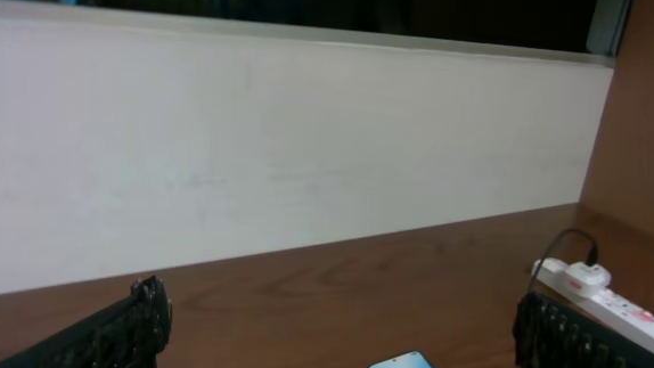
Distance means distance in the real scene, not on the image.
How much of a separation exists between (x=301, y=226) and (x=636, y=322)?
523 millimetres

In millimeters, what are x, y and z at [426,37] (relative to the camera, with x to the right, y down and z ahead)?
(211, -310, 770)

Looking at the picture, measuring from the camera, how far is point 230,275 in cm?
59.5

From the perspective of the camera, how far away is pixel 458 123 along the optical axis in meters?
0.724

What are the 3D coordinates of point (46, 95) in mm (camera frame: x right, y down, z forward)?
(-348, -110, 470)

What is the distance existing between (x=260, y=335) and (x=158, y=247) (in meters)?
0.227

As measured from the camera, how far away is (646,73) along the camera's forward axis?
2.637 ft

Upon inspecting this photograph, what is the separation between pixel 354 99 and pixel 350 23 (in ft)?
0.595

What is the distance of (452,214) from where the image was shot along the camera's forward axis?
2.633 ft

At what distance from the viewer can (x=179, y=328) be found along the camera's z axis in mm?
483

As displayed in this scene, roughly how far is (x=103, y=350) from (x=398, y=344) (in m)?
0.457

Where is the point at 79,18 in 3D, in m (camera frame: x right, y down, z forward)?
(-0.302, -0.202, 0.459)

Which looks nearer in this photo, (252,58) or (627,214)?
(252,58)

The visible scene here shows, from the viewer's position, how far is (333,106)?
0.615 metres

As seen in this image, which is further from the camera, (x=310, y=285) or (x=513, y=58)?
(x=513, y=58)

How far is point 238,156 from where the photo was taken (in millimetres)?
584

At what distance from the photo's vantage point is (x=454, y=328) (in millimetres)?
508

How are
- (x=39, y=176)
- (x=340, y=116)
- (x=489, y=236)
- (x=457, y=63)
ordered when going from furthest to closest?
(x=489, y=236) > (x=457, y=63) > (x=340, y=116) > (x=39, y=176)

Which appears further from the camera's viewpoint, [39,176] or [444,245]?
[444,245]

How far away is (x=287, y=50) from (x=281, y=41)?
1.5cm

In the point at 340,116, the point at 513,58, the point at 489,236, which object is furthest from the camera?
the point at 489,236

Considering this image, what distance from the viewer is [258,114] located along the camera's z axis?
57.4 centimetres

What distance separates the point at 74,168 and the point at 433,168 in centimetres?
59.9
